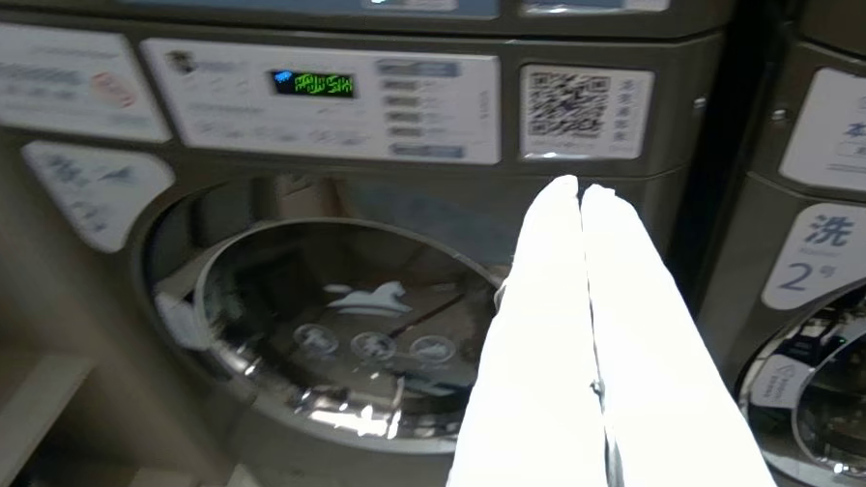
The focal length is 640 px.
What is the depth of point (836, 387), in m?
0.754
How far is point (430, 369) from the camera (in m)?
0.822
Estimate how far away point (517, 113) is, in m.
0.510
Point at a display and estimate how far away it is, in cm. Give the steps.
Position in the image: (291, 81)
Edge pixels: (273, 81), (354, 87)
Span in pixels = sqrt((354 - 273)**2 + (87 - 81)**2) = 81 px
Actual span ~ 6.5 cm
Depth = focal length * actual span / span in pixels = 640 * 6.5 / 81 = 51.4 cm
